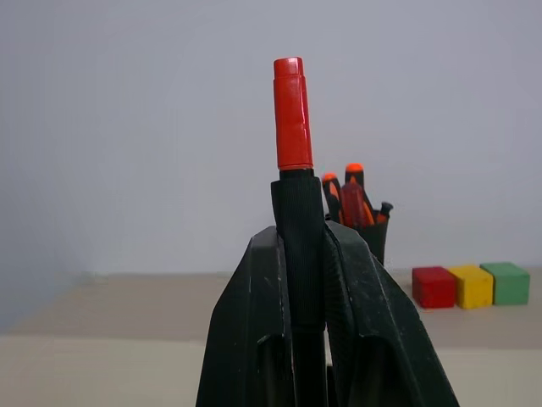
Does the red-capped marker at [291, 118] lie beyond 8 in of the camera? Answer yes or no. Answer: No
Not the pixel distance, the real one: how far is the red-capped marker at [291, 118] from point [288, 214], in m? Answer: Roughly 0.028 m
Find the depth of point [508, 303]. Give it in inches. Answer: Roughly 16.1 in
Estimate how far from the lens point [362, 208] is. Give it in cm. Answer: Roughly 40.5 cm
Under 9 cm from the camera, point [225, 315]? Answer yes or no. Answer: Yes
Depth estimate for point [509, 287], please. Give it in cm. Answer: Roughly 40.6 cm
